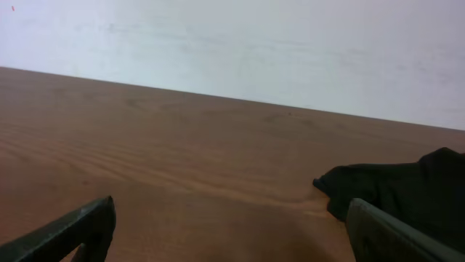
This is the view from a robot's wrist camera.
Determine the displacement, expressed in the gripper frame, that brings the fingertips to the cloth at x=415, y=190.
right: 263mm, down: 145mm, forward: 197mm
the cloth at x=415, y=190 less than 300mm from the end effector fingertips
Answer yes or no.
no
